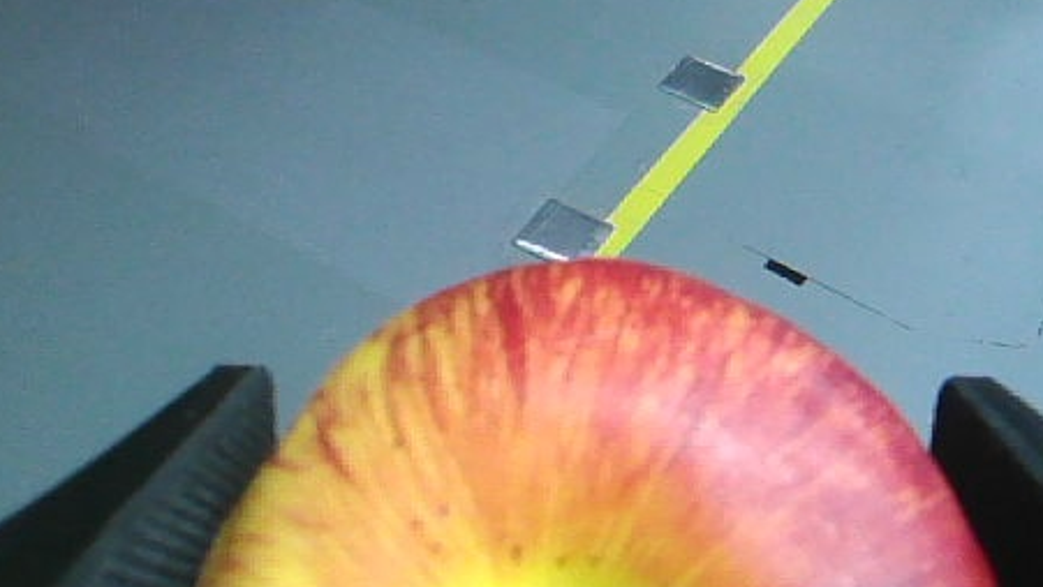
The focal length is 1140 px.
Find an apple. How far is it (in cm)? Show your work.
Position in the image: (602, 541)
Endpoints: (237, 509), (958, 509)
Size in the image = 958 − 237 = 721 px
Real size ≈ 6.1 cm
Distance from the camera = focal length × real size / size in the image = 1140 × 6.1 / 721 = 9.6 cm
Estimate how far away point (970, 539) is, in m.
0.100
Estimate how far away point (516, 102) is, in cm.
193.7
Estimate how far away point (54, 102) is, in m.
1.892
